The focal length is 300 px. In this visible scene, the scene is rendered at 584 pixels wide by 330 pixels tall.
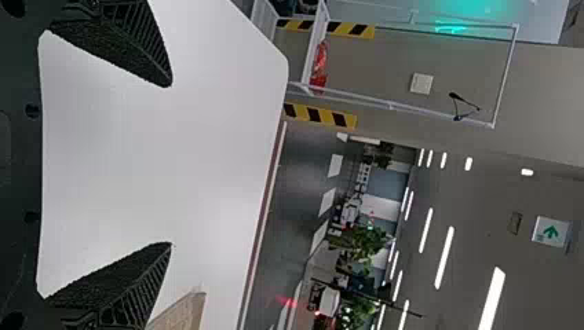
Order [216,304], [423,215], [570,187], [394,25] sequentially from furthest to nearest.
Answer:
[423,215]
[570,187]
[394,25]
[216,304]

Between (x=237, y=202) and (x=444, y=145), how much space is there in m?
1.945

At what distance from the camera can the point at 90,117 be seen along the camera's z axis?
0.222m

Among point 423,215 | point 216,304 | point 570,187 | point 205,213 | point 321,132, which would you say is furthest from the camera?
point 423,215

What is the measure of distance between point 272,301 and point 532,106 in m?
3.953

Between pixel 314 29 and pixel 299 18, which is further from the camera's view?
pixel 299 18

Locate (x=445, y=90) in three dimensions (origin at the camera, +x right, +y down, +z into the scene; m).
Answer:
(0.994, -0.479, 1.923)

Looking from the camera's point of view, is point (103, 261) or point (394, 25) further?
point (394, 25)

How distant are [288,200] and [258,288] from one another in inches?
45.79

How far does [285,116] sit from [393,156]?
1302.7 centimetres

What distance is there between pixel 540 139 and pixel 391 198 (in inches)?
513.76

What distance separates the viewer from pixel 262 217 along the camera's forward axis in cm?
314.7

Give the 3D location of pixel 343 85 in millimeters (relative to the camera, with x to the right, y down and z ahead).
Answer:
(365, -554, 2117)

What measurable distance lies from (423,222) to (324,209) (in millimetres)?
3632

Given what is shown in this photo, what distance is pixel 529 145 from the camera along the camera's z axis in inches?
70.14

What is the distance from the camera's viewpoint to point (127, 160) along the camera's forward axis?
0.265 metres

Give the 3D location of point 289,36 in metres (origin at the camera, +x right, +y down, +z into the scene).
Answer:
(-0.016, -0.938, 2.186)

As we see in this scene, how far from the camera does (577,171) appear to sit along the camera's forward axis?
1880 mm

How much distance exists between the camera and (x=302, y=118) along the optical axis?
2230 millimetres

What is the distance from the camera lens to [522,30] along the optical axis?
186.4 cm

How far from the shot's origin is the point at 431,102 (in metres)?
1.946

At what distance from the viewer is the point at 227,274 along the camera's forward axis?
20.95 inches
